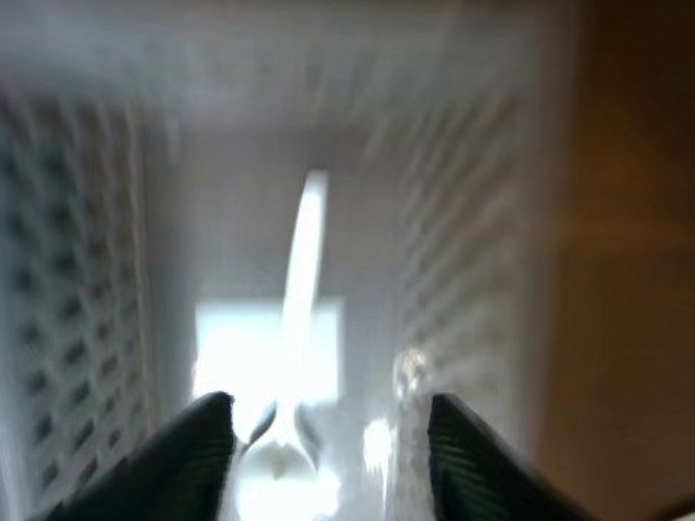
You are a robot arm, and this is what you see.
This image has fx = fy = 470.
(1) the spot at pixel (x=679, y=362) further from lens than the spot at pixel (x=39, y=488)
True or false?
Solution: true
(2) the spot at pixel (x=558, y=374) further from lens than the spot at pixel (x=442, y=478)
True or false?
Solution: true
(3) What's the camera depth reading for the spot at pixel (x=458, y=336) in centimetres? Just the number.
Solution: 20.7
(4) Depth to the spot at pixel (x=455, y=149), please. (Unit: centimetres) Just the number.
Solution: 18.9
(5) need distance the spot at pixel (x=558, y=374) to the spot at pixel (x=458, y=336)
(Unit: centimetres) Just the number.
Solution: 5.1
(6) I want to know how far the spot at pixel (x=478, y=346) is from the camera. (Unit: centimetres) Just the number.
Solution: 20.8
(7) So how far is the spot at pixel (x=442, y=478) from the spot at pixel (x=478, y=346) in centimetres? Just the number.
Solution: 12.9
